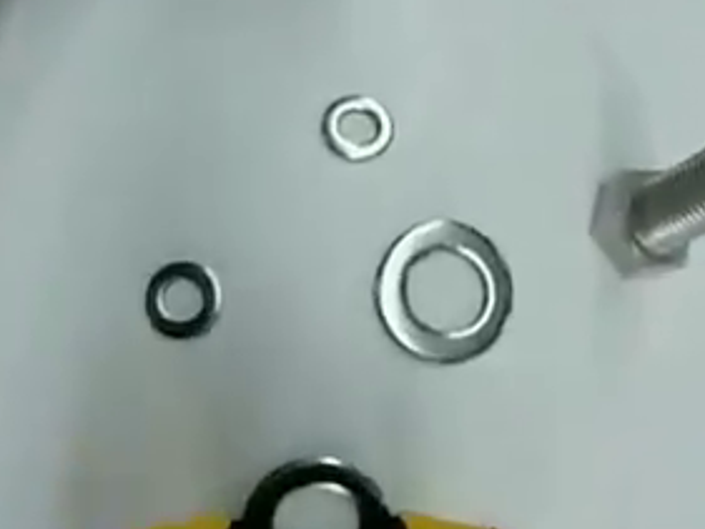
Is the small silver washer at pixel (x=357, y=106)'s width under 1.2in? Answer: Yes.
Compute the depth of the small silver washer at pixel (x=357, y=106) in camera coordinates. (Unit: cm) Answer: 14.3cm.
